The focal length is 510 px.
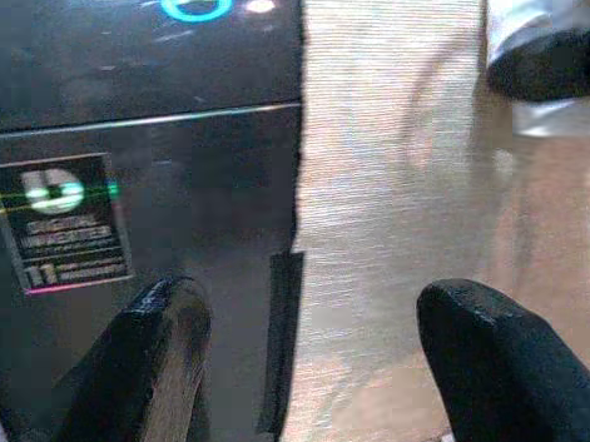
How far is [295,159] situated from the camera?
0.238m

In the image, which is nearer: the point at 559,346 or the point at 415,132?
the point at 559,346

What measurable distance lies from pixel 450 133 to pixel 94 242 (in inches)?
6.80

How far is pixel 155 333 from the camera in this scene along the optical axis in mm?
72

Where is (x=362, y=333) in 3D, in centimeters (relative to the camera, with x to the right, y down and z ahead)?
(3.7, 6.2, 27.8)

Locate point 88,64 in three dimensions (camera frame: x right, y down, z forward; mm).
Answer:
(-82, -62, 201)

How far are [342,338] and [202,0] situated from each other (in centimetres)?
17.9

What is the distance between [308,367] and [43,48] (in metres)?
0.202

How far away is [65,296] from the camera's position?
23.2cm

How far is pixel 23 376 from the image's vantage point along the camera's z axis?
0.244 metres

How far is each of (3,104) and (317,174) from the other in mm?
133

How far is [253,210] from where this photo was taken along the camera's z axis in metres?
0.241

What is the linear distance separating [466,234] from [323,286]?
82 millimetres

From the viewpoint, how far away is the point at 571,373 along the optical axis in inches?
2.50

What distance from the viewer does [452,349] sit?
0.086 m

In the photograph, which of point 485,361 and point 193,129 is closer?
point 485,361

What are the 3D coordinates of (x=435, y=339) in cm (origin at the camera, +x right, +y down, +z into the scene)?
(2.7, 2.3, 9.6)

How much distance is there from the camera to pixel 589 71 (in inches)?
8.80

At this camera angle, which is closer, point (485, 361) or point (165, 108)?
point (485, 361)

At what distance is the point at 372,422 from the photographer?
1.023 feet

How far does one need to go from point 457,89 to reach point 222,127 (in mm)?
110
